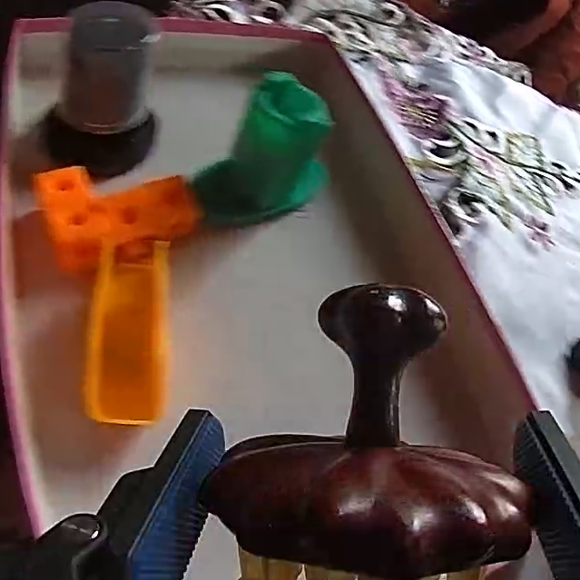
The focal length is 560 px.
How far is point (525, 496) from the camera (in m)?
0.088
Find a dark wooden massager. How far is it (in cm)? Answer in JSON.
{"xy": [371, 509], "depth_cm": 7.5}
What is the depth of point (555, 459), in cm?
9.1
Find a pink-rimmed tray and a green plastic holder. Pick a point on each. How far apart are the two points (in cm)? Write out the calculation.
Pink-rimmed tray: pixel (250, 349), depth ≈ 21.4 cm
Green plastic holder: pixel (270, 173), depth ≈ 23.5 cm
Difference in the image plane ≈ 7.3 cm
Depth difference = 23.5 - 21.4 = 2.1 cm
Distance = √(difference in the image plane² + depth difference²) = √(7.3² + 2.1²) = 7.6 cm
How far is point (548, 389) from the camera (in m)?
0.276
